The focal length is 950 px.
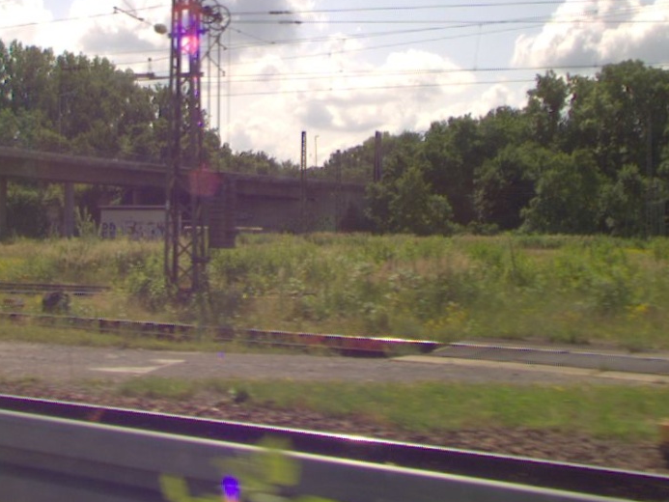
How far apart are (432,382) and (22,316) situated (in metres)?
9.65

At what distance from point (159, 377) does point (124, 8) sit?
9277mm

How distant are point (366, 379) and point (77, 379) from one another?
3066mm

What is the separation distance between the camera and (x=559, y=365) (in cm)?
1255

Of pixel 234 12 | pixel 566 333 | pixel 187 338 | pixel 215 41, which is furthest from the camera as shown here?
pixel 215 41

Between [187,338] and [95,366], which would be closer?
[95,366]

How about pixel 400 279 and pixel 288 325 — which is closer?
pixel 288 325

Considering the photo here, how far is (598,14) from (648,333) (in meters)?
12.0

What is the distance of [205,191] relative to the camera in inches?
833

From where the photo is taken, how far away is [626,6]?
75.1ft

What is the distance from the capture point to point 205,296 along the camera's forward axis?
1987cm

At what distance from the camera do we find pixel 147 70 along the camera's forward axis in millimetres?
23954

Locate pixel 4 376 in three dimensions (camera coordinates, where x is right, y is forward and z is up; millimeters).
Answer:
(-3586, 9968, -1316)

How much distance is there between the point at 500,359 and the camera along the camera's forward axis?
13.1 m

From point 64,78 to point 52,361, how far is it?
1464cm

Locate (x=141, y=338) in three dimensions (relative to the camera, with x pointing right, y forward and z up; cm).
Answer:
(-287, 1380, -124)

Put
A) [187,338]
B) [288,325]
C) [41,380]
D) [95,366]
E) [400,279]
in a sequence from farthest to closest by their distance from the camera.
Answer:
[400,279], [288,325], [187,338], [95,366], [41,380]

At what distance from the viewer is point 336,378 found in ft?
32.7

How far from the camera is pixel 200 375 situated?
10.3 m

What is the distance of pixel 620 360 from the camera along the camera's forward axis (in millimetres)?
13130

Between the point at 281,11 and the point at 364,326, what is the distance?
7.23 m

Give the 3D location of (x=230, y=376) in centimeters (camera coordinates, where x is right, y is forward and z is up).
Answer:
(-110, 985, -126)

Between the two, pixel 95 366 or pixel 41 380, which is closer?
pixel 41 380
